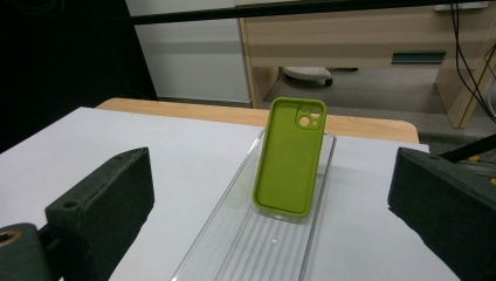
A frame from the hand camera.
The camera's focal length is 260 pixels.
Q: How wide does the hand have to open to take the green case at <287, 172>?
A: 7.2 centimetres
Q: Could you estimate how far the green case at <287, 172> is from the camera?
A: 33.1 centimetres
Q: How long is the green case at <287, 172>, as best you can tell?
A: 15.2 centimetres
